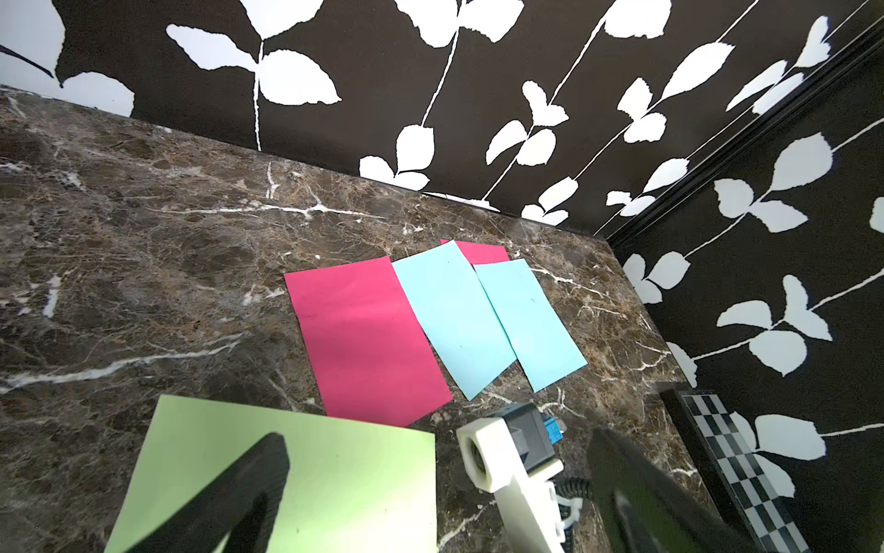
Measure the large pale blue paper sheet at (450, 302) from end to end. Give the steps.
Physical size ≈ 21.3 cm
Endpoints: (424, 251), (490, 382)
Apparent size = √((490 - 424)² + (382 - 251)²) = 147 px
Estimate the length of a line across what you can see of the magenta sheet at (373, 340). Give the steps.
Physical size ≈ 14.4 cm
Endpoints: (310, 361), (420, 326)
Apparent size = √((420 - 310)² + (361 - 326)²) = 115 px
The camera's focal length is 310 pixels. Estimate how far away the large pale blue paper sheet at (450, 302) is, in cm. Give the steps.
Distance from the camera = focal length × physical size / apparent size = 310 × 21.3 / 147 = 44.9 cm
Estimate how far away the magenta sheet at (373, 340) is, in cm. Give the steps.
Distance from the camera = focal length × physical size / apparent size = 310 × 14.4 / 115 = 38.8 cm
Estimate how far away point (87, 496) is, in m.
0.221
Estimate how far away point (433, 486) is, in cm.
16.5
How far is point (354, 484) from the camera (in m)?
0.152
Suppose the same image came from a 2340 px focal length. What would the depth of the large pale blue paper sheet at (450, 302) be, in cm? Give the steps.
Distance from the camera = focal length × physical size / apparent size = 2340 × 21.3 / 147 = 339.1 cm
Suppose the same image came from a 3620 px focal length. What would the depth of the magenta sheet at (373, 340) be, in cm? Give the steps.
Distance from the camera = focal length × physical size / apparent size = 3620 × 14.4 / 115 = 453.3 cm
